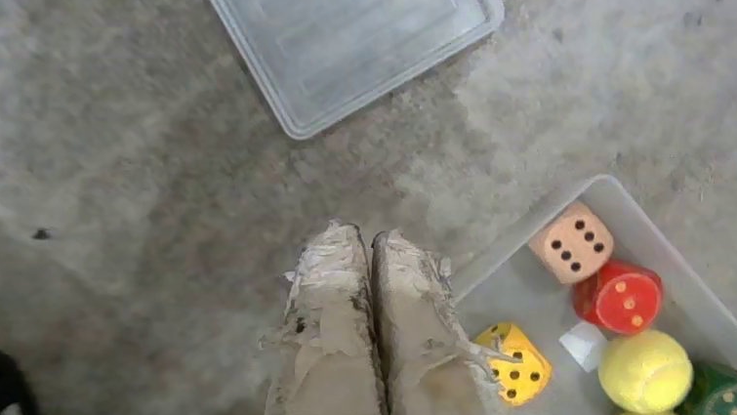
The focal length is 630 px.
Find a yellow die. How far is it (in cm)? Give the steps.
Pixel: (520, 371)
Edge pixels: (497, 323), (534, 397)
Size in pixels = √((534 - 497)² + (397 - 323)²) = 83 px
Real size ≈ 6.1 cm
Distance = focal length · real size / size in pixels = 630 · 6.1 / 83 = 46.3 cm
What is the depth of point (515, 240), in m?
0.451
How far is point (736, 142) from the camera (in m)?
0.470
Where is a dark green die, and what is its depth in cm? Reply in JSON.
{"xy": [726, 403], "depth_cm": 46.8}
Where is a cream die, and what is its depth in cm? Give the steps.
Pixel: (572, 242)
Edge pixels: (547, 268), (601, 222)
Size in pixels = √((601 - 547)² + (268 - 222)²) = 71 px
Real size ≈ 4.8 cm
Distance = focal length · real size / size in pixels = 630 · 4.8 / 71 = 42.6 cm
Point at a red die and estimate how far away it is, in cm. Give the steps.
Pixel: (619, 298)
Edge pixels: (605, 330), (629, 263)
Size in pixels = √((629 - 605)² + (330 - 263)²) = 71 px
Real size ≈ 5.1 cm
Distance = focal length · real size / size in pixels = 630 · 5.1 / 71 = 45.3 cm
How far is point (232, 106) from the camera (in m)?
0.488
